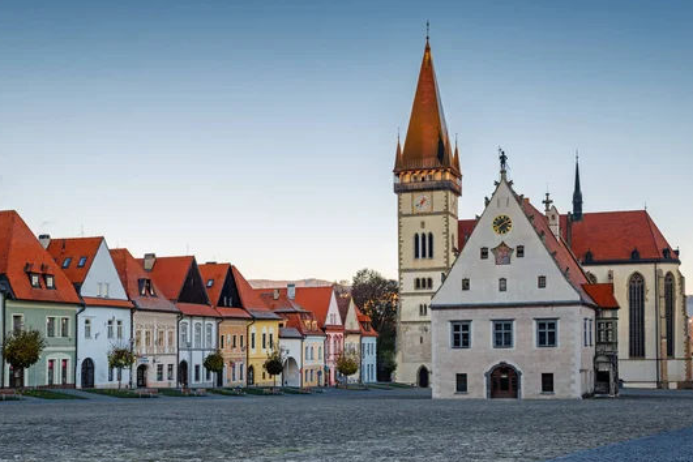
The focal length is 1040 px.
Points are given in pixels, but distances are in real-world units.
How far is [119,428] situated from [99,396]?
100 feet

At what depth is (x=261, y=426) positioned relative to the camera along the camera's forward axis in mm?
30136

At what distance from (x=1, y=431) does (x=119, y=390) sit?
34.2m

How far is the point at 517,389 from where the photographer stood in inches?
2468

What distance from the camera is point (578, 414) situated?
1532 inches

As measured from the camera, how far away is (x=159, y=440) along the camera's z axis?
24042mm

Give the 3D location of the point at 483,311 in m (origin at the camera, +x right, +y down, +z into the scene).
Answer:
(8.39, 4.91, 63.67)

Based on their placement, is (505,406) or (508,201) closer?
(505,406)

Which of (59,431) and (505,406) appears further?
(505,406)

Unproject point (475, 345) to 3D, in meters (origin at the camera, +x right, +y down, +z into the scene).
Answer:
(7.92, 7.00, 63.73)

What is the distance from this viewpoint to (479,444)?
2327 centimetres

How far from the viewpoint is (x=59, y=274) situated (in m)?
66.8

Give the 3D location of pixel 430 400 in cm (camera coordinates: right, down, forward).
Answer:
(482, 974, 5994)

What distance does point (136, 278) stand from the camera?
250 ft

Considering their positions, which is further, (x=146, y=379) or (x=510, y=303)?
(x=146, y=379)

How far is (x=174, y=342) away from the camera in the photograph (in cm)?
7790

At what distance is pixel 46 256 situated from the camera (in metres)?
66.0

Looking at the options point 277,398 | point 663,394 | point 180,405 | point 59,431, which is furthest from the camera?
point 663,394

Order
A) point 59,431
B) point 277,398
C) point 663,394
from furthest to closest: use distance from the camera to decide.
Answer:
1. point 663,394
2. point 277,398
3. point 59,431

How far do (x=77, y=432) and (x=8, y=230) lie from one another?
40.7 meters

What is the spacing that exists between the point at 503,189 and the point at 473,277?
571 centimetres

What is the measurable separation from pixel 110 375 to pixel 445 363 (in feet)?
74.9

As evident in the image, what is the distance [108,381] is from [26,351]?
1434 centimetres
